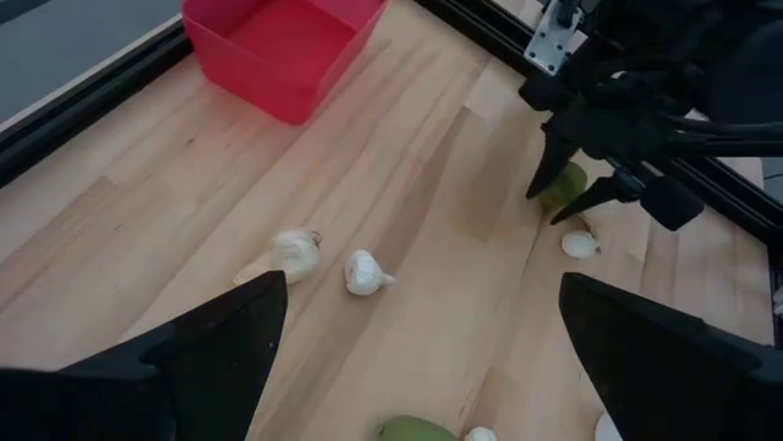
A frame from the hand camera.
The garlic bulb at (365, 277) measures 3.1 cm across.
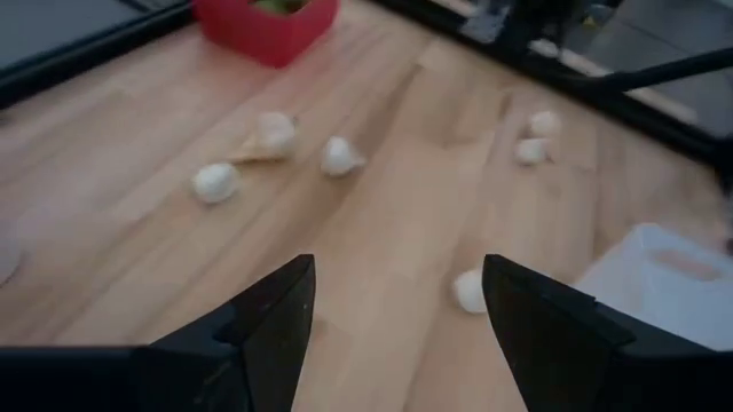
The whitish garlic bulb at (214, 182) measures 3.8 cm across.
